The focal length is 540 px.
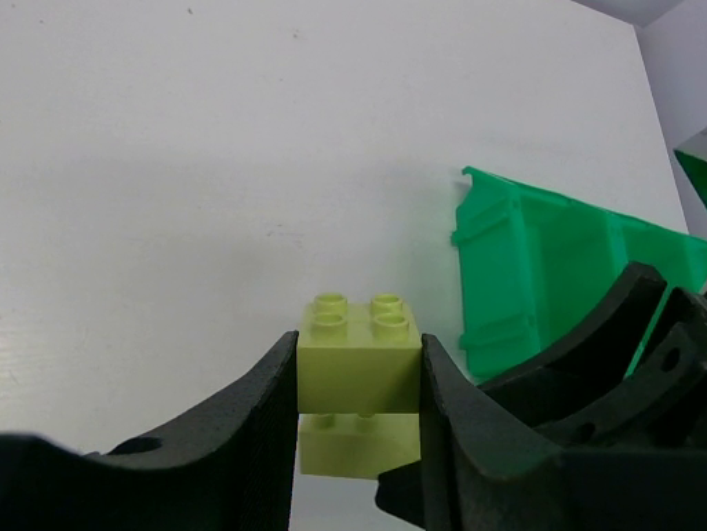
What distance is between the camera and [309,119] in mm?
419

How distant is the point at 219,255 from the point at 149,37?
0.156 metres

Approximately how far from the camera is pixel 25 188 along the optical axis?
312 mm

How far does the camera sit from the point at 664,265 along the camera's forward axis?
20.15 inches

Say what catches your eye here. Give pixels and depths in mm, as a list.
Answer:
- pale yellow-green brick [359, 352]: 130 mm

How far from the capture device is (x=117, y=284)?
32.2 cm

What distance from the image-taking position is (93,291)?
31.5 cm

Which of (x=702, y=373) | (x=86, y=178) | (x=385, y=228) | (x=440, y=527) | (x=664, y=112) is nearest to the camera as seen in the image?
(x=440, y=527)

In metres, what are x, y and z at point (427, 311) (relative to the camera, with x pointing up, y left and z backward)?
(-0.036, -0.060, -0.428)

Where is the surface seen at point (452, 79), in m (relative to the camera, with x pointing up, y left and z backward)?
(0.176, -0.095, -0.511)

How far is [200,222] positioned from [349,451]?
253 mm

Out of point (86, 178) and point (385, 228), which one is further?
point (385, 228)

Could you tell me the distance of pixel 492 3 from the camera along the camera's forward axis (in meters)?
0.573

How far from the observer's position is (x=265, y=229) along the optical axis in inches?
14.84

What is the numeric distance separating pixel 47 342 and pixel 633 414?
28.8 cm

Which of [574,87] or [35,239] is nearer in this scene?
[35,239]

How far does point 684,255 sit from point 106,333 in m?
0.494

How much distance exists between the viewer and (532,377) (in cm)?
20.0
